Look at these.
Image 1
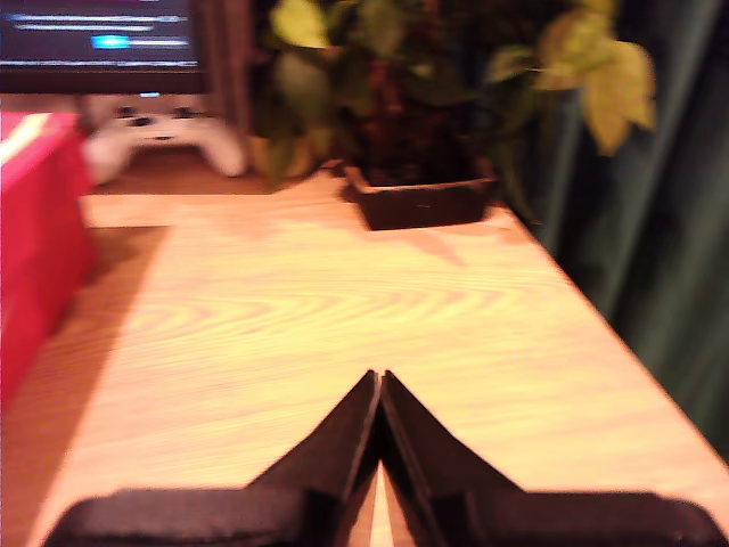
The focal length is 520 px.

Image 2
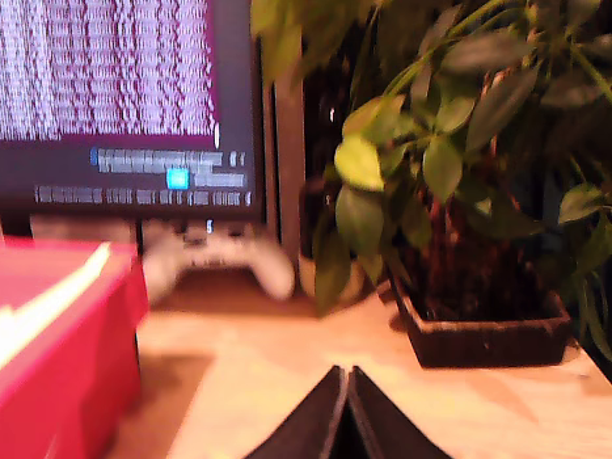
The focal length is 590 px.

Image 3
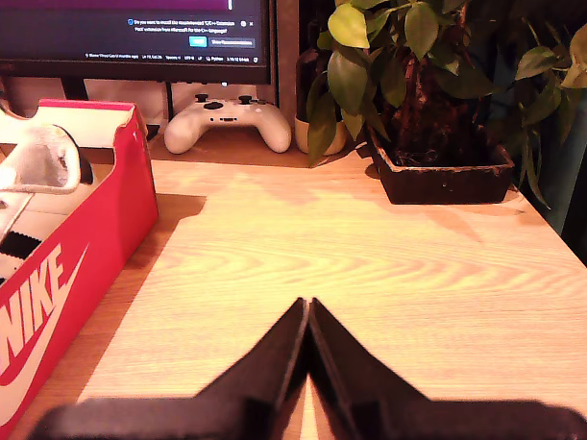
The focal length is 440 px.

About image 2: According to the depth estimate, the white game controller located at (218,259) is 61 centimetres from the camera.
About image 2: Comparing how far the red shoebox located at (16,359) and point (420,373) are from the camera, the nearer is the red shoebox located at (16,359).
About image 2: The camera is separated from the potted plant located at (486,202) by 44 centimetres.
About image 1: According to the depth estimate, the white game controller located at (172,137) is 54 centimetres from the camera.
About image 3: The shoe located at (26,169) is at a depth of 33 centimetres.
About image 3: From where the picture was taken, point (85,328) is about 30 centimetres away.
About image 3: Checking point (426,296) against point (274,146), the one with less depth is point (426,296).
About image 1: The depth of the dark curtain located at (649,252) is 61 centimetres.
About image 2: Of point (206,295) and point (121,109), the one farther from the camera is point (206,295).
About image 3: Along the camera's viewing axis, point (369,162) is 53 centimetres out.
